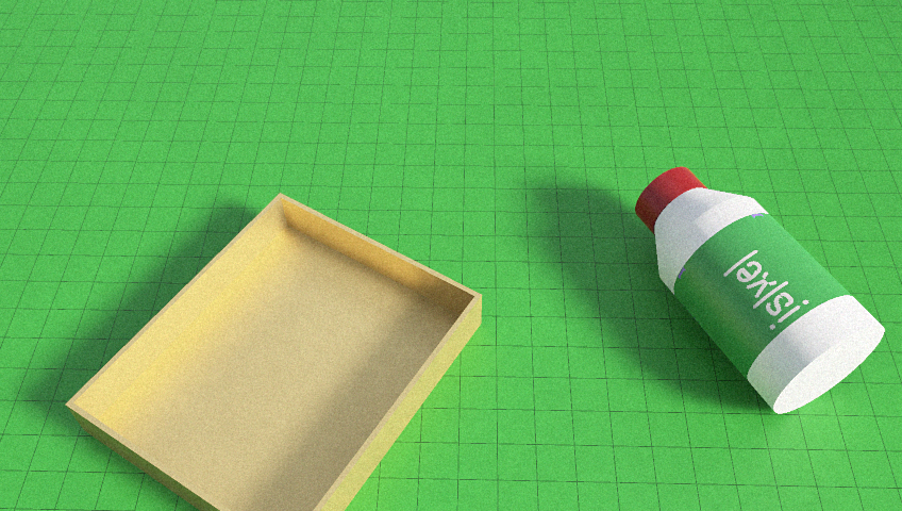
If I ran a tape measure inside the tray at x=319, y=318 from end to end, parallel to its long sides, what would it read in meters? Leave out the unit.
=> 0.122
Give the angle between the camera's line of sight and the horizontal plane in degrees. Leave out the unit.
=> 52
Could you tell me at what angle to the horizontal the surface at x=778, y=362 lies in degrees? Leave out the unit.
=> 62
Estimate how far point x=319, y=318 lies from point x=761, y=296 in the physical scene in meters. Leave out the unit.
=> 0.179
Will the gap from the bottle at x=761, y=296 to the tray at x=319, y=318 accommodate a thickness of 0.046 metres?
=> Yes.
